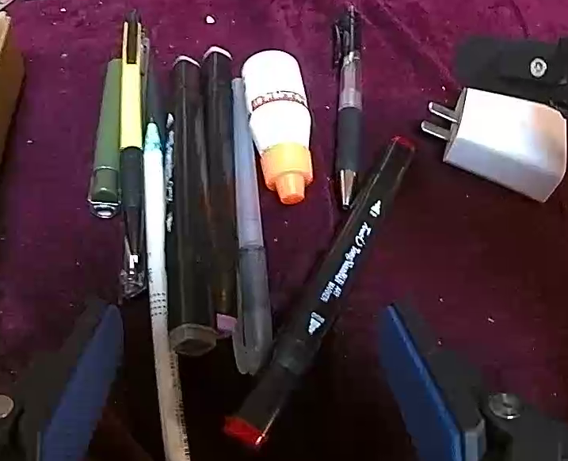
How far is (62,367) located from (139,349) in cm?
8.3

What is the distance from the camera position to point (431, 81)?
9.92 inches

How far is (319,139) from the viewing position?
223mm

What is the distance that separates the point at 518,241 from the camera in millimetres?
204

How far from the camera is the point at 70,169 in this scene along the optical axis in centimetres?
20.2

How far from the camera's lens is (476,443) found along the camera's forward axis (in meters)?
0.071

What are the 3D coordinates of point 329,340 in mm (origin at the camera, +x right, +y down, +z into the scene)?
(17, 40, 174)

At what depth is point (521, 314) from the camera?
18.5 cm

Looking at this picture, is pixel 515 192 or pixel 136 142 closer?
pixel 136 142

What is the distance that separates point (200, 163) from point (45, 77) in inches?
4.81

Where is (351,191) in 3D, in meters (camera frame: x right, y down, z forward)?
(0.028, -0.016, 0.201)

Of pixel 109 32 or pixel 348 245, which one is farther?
pixel 109 32

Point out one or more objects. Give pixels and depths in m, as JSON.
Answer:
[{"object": "maroon worktop", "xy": [532, 304], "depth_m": 0.188}, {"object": "red-capped black marker", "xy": [326, 288], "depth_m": 0.164}]

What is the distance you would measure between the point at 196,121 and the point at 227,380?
105mm

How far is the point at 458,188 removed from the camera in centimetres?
21.6

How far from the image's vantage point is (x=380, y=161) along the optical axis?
20.3 cm

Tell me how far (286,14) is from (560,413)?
257mm
